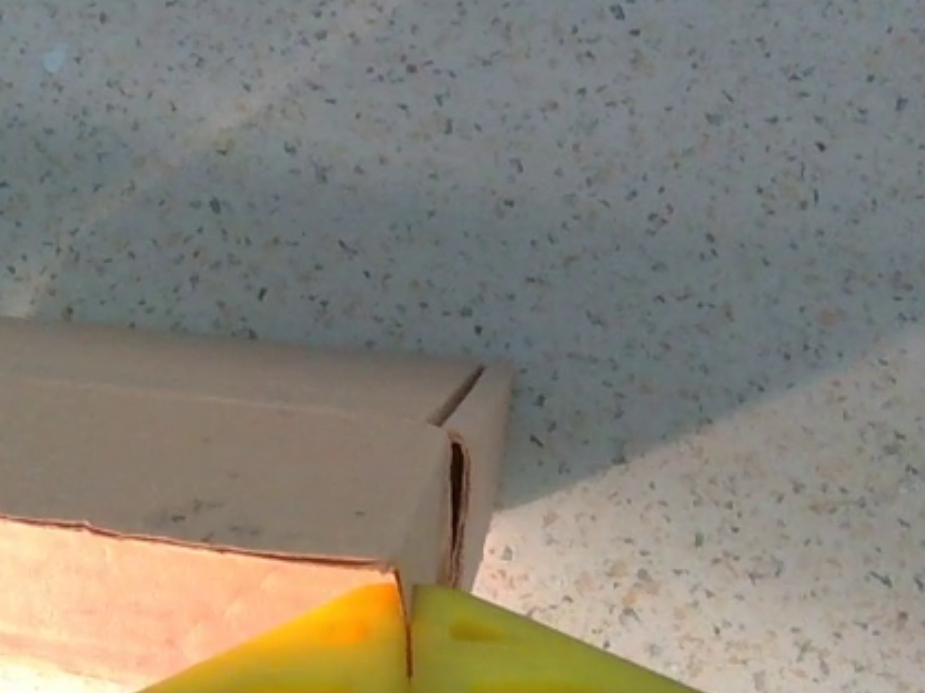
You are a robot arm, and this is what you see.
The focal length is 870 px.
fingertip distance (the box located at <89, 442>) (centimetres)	7.3
